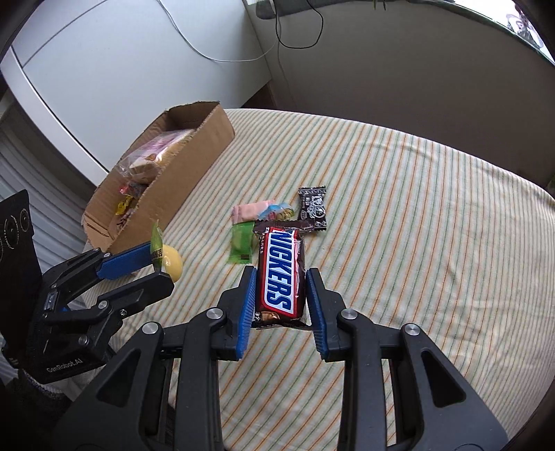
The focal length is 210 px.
Q1. Camera distance of the spot at pixel <193, 117>?
A) 55.5 centimeters
B) 32.2 centimeters
C) 95.8 centimeters
D) 18.6 centimeters
A1. B

Q2. How far from the camera would you say the spot at pixel <372, 69> is?
A) 136.2 centimeters
B) 45.0 centimeters
C) 78.3 centimeters
A2. B

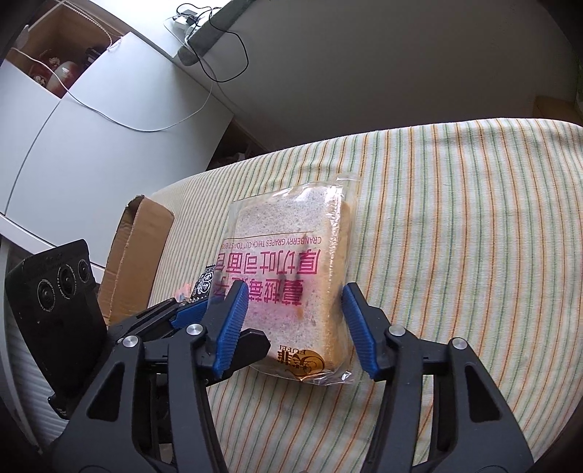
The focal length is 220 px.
Q3. Camera distance of the spot at pixel <180, 345>?
A) 1.7 centimeters
B) 0.9 centimeters
C) 3.3 centimeters
D) 6.5 centimeters
A3. D

Q4. How far from the camera would you say the spot at pixel <140, 220> is?
A) 27.2 centimeters
B) 17.4 centimeters
A4. A

